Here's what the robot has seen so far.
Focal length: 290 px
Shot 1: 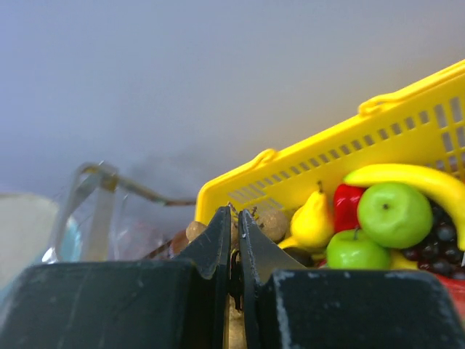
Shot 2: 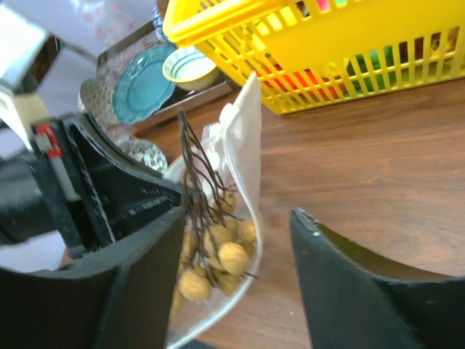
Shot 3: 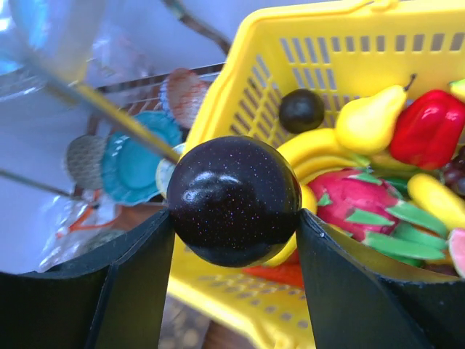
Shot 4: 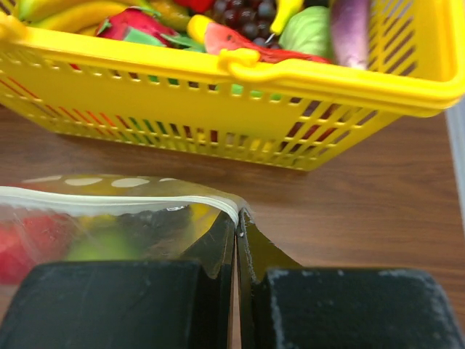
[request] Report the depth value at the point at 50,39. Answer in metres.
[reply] 0.18
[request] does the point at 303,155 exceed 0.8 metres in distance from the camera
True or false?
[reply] False
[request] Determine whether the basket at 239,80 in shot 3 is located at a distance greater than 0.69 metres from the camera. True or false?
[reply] False
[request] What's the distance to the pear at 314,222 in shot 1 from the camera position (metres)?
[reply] 0.44
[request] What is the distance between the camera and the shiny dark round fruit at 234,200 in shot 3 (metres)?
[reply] 0.12
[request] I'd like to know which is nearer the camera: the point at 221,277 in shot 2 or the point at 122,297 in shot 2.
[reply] point at 122,297 in shot 2
